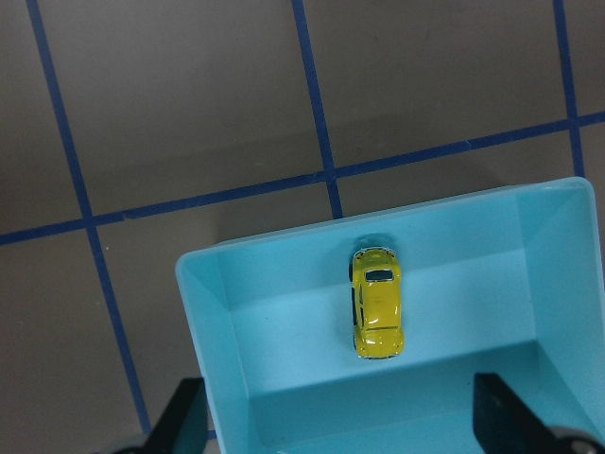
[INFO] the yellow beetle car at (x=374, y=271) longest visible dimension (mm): 107
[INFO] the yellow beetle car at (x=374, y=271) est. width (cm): 4.4
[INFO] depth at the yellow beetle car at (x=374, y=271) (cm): 40.6
